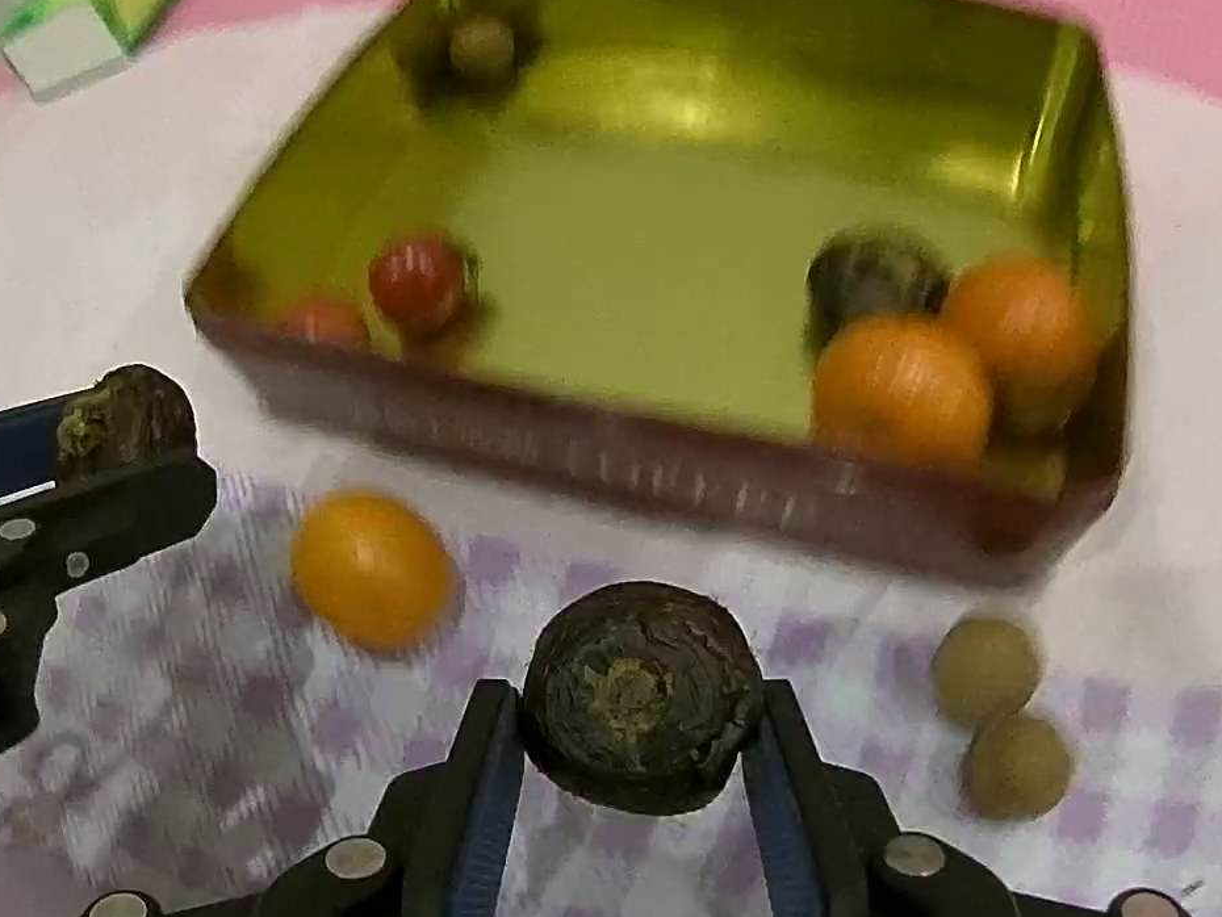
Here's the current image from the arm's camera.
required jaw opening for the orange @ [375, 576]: 4.1 cm
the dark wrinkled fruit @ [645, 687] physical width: 3.2 cm
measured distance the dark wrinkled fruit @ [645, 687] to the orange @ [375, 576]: 9.1 cm
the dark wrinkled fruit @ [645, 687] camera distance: 10.9 cm
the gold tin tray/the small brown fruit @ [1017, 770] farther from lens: the gold tin tray
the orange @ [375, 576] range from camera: 17.7 cm
